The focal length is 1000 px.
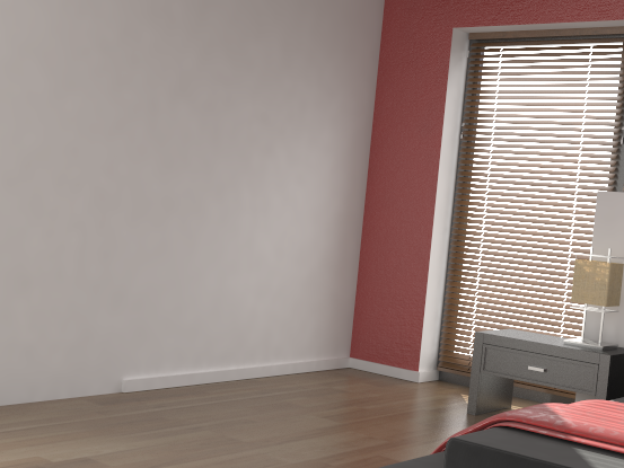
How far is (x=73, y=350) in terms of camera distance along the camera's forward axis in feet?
14.9

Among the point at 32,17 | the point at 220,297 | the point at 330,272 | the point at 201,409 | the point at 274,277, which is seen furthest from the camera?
the point at 330,272

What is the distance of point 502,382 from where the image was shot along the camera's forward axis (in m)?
5.37

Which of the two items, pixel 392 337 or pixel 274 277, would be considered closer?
pixel 274 277

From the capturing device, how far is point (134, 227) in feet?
15.6

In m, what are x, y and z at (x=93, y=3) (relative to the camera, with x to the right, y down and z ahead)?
(-0.98, -1.03, 4.43)

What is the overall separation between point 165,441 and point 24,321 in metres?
0.88

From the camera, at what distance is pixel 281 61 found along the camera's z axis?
5.51 m

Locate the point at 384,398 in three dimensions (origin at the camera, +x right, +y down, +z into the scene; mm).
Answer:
(381, 875, 5357)

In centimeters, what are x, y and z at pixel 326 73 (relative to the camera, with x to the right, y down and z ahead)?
(8, -93, 584)

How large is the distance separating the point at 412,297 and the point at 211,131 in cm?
171

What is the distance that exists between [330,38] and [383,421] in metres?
2.29

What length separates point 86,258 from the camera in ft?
14.9

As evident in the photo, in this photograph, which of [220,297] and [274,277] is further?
[274,277]

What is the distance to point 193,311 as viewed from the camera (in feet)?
16.9

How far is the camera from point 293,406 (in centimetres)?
489

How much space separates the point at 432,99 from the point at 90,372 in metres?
2.66

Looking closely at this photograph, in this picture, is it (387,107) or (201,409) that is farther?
(387,107)

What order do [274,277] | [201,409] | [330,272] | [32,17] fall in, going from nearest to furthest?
1. [32,17]
2. [201,409]
3. [274,277]
4. [330,272]

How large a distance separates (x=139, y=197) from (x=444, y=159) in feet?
6.71

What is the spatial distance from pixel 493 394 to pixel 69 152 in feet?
8.25

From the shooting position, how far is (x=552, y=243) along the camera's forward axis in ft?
18.7

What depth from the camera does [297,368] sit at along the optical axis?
5.85 meters
